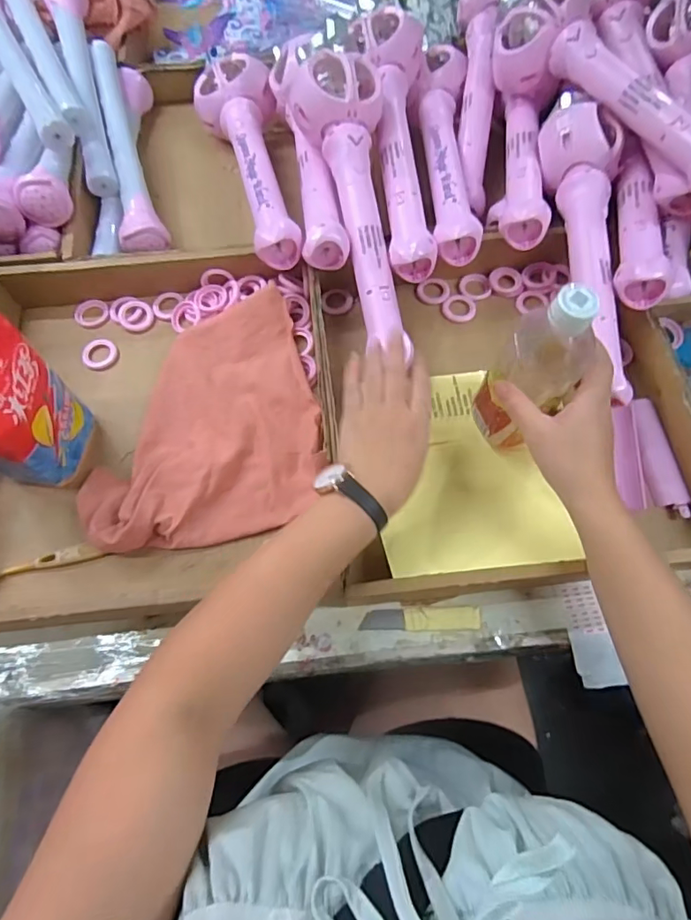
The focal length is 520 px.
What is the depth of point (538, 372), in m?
0.414
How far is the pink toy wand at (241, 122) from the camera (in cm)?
62.2
